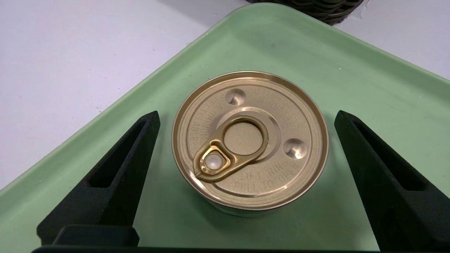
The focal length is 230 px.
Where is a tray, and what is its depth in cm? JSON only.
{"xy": [268, 39], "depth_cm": 17.4}
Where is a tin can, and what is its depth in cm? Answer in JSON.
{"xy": [250, 134], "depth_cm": 9.9}
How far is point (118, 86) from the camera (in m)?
0.161
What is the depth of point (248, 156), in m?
0.093
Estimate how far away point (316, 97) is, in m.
0.148
